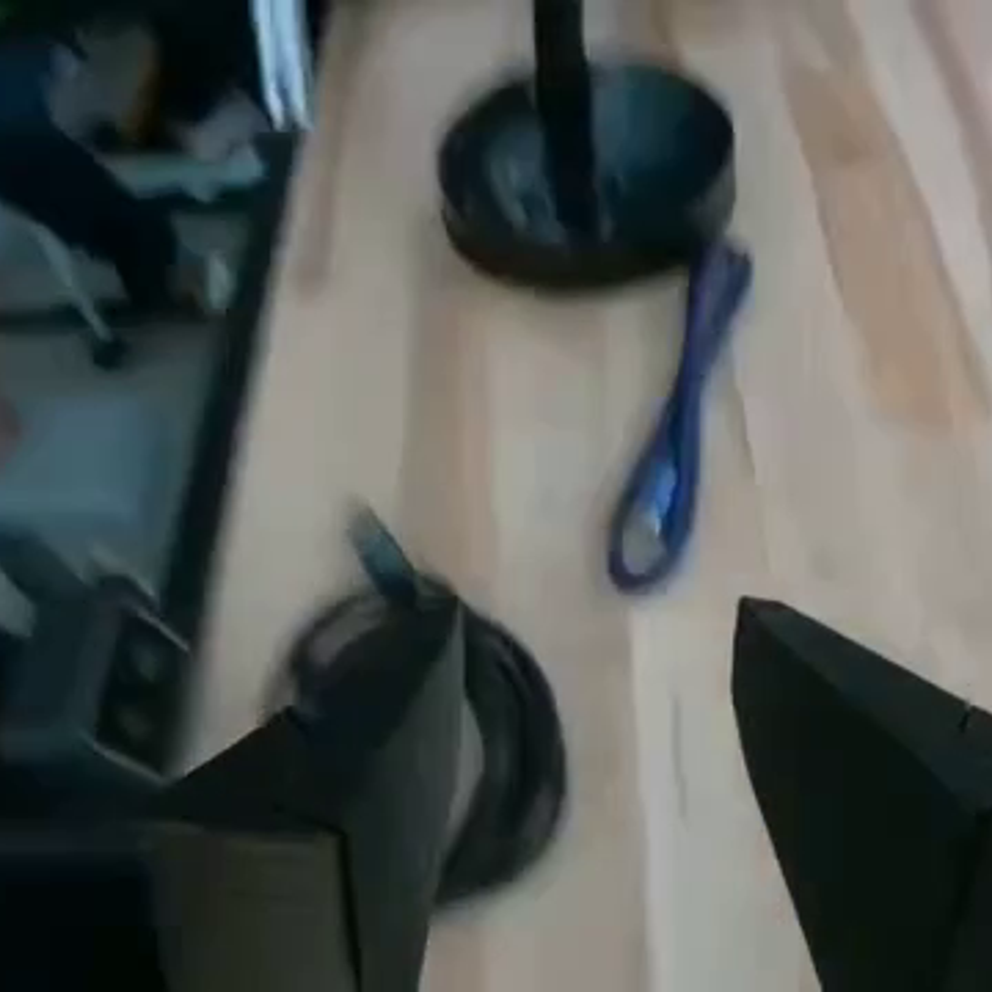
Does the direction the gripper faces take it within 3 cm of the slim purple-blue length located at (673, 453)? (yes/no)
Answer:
no
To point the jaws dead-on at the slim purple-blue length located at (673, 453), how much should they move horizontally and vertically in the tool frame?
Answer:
right 1.5 in, down 1.6 in
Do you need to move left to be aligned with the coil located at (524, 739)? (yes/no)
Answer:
yes
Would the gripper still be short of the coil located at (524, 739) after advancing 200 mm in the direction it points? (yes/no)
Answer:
no
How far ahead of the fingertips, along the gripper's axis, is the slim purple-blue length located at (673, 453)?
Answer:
approx. 7.6 in
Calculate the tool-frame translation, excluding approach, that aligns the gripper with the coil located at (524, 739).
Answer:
left 0.5 in, down 4.0 in
